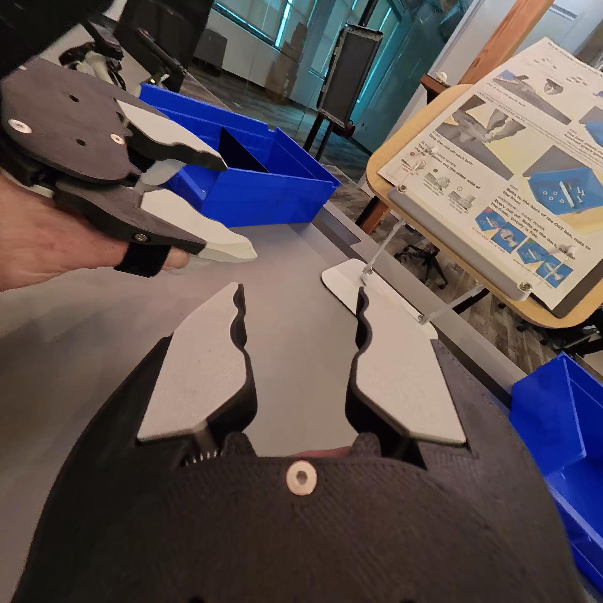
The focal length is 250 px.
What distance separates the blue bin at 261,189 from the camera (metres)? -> 0.376 m
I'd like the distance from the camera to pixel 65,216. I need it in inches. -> 5.3 in
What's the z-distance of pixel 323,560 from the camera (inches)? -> 1.6 in
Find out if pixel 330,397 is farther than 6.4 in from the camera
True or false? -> true
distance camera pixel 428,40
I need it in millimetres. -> 3945 mm
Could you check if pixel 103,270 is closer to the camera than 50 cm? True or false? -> true
